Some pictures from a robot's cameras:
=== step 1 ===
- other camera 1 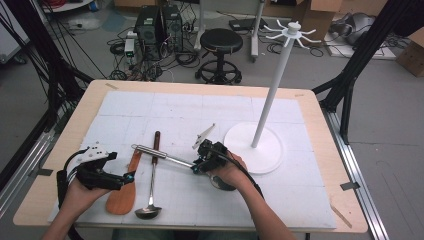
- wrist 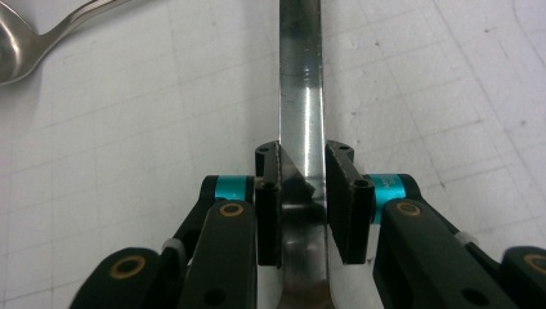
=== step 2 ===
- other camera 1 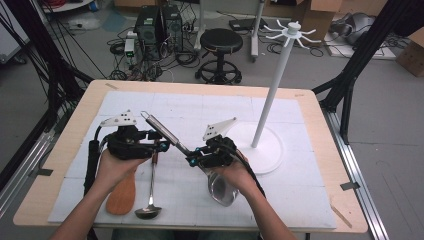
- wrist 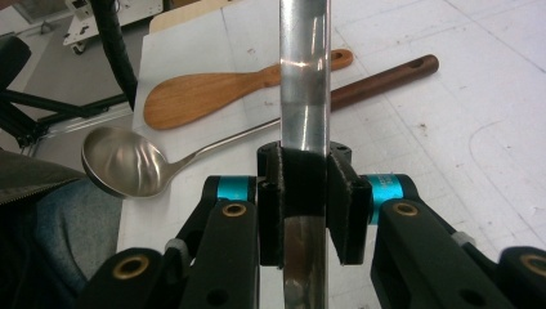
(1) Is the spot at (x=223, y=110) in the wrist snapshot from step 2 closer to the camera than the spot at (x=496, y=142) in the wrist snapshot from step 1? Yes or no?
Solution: no
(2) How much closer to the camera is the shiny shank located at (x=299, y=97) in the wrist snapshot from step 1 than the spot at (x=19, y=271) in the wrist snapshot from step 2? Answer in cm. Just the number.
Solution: 18.0
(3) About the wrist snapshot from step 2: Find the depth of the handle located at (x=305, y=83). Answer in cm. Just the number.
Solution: 8.8
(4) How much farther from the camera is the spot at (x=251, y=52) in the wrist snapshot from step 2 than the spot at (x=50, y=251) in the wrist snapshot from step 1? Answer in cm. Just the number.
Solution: 21.0
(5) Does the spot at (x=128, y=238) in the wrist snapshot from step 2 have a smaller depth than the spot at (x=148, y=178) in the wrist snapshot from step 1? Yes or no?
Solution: no
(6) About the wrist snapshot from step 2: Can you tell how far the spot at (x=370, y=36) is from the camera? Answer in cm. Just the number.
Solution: 30.6
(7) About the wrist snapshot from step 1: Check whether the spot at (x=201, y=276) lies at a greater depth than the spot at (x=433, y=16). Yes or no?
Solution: no
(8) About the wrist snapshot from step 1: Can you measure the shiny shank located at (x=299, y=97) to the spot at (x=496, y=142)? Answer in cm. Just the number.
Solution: 8.1
